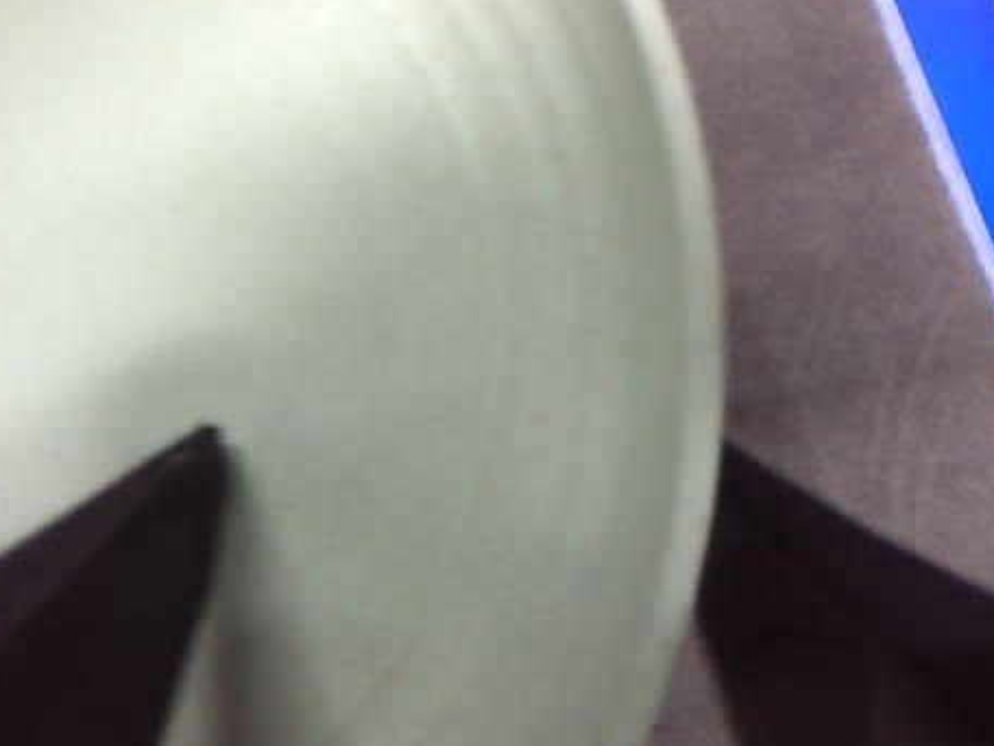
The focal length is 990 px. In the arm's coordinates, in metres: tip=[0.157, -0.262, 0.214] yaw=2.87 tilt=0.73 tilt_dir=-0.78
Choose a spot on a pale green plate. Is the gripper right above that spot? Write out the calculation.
Pale green plate: pixel (234, 166)
Going straight down, the gripper lands at: (443, 454)
Error right in the image ≈ -0.025 m
Error up in the image ≈ 0.039 m
Image right, in the arm's axes = (cos(yaw), sin(yaw)) = (cos(2.87), sin(2.87)) = (-0.963, 0.268)
Image up, in the arm's axes = (-sin(yaw), cos(yaw)) = (-0.268, -0.963)
Move = error right × image right + error up × image up = -0.025 × (-0.963, 0.268) + 0.039 × (-0.268, -0.963) = (0.014, -0.044) m
Goal = tip + move = (0.157, -0.262) + (0.014, -0.044) = (0.171, -0.306) m
Length of the move = √(0.014² + (-0.044)²) = 0.046 m
Lined up (within 0.02 m)? 0.046 ≥ 0.02, so no
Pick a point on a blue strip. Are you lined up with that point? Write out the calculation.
Blue strip: pixel (973, 57)
Going straight down, the gripper lands at: (443, 454)
Error right in the image ≈ 0.025 m
Error up in the image ≈ 0.077 m
Image right, in the arm's axes = (cos(yaw), sin(yaw)) = (cos(2.87), sin(2.87)) = (-0.963, 0.268)
Image up, in the arm's axes = (-sin(yaw), cos(yaw)) = (-0.268, -0.963)
Move = error right × image right + error up × image up = 0.025 × (-0.963, 0.268) + 0.077 × (-0.268, -0.963) = (-0.045, -0.067) m
Goal = tip + move = (0.157, -0.262) + (-0.045, -0.067) = (0.112, -0.329) m
Length of the move = √((-0.045)² + (-0.067)²) = 0.081 m
Lined up (within 0.02 m)? 0.081 ≥ 0.02, so no
